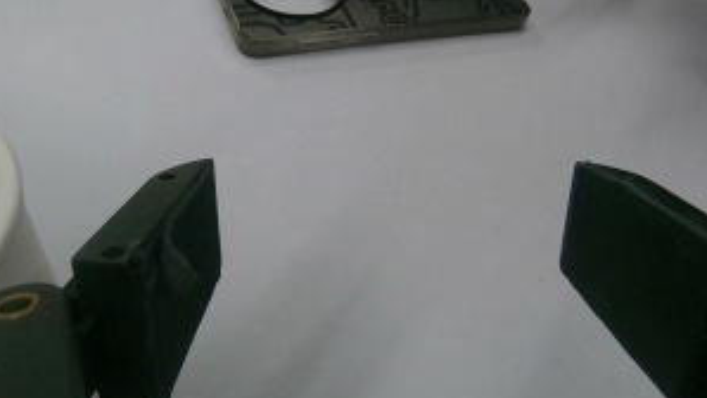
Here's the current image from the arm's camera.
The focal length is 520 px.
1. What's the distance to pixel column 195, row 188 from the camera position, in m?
~0.091 meters
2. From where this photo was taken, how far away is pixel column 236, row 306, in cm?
~16.5 centimeters
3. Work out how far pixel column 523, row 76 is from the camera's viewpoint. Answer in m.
~0.264 meters
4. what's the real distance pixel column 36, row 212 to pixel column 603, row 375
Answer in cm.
~19.9 centimeters
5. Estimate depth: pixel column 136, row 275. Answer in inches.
~2.7 inches
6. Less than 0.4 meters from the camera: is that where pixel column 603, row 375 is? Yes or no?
Yes
